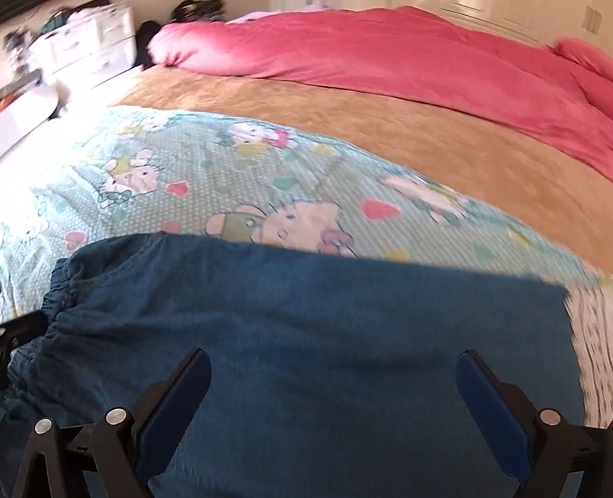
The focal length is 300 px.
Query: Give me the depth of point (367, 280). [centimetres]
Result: 20.8 centimetres.
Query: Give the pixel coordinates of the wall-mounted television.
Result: Not in the image.
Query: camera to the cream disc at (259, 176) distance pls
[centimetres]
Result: Not visible.
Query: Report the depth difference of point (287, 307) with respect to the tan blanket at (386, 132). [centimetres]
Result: -20.0 centimetres.
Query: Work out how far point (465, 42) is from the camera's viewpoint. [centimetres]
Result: 64.9 centimetres.
